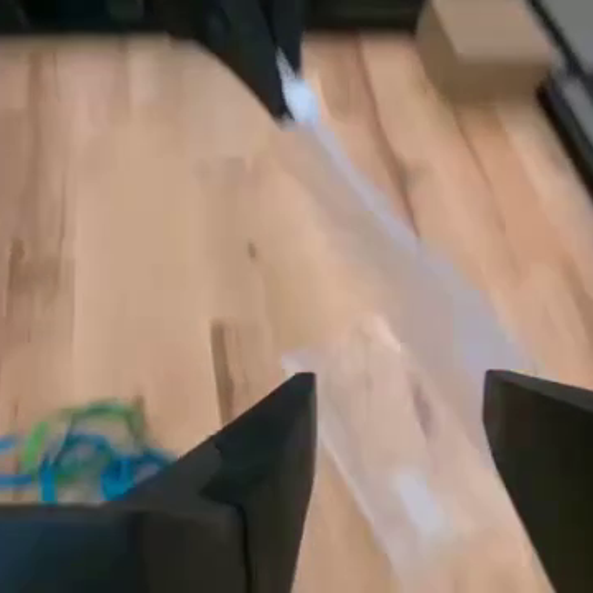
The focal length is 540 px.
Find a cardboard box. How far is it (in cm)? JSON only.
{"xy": [485, 48], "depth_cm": 51.5}
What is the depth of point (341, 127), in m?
0.500
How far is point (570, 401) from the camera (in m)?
0.079
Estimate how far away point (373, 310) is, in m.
0.405
